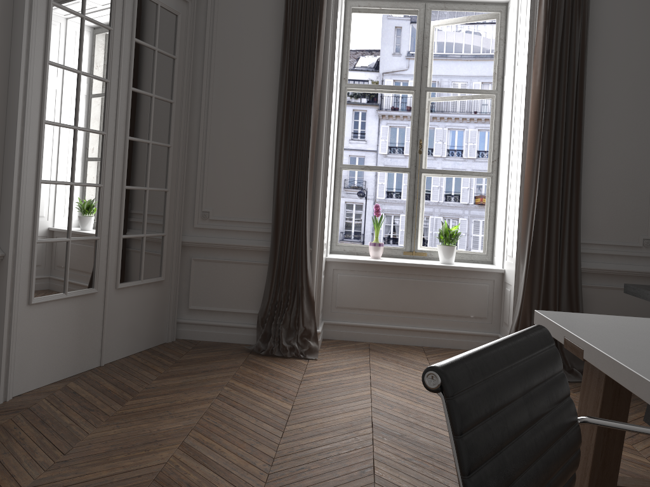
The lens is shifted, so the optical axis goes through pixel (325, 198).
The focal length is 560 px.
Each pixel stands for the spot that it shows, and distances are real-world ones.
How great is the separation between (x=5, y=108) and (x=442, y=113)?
5.97 m

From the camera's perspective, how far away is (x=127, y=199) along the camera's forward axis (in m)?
3.81

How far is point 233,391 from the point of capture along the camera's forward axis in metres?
3.32

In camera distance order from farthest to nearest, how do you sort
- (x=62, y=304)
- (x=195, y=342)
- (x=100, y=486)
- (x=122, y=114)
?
(x=195, y=342) → (x=122, y=114) → (x=62, y=304) → (x=100, y=486)

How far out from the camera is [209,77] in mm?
4490

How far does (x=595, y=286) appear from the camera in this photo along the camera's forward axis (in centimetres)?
425

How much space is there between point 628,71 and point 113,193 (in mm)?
3848

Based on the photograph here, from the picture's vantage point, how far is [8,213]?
2927 millimetres

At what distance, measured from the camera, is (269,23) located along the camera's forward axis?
4.46 meters

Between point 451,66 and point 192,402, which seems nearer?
point 192,402

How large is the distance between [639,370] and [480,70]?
678 cm

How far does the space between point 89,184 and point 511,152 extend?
3.22 meters

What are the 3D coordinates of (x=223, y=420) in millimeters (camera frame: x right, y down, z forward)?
(-524, 1144, 2886)

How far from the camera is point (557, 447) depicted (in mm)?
1015

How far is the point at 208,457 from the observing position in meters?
2.47

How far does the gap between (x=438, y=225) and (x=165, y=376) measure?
16.7 ft

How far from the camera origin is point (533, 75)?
4.21m

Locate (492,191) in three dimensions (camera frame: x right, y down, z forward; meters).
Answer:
(1.48, -0.06, 4.97)

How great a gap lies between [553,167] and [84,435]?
3514 mm

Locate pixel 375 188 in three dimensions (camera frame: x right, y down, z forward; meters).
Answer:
(0.71, -0.13, 7.91)

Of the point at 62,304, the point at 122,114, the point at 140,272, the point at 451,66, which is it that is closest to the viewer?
the point at 62,304

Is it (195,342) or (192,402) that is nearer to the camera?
(192,402)

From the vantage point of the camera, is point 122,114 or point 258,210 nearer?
point 122,114
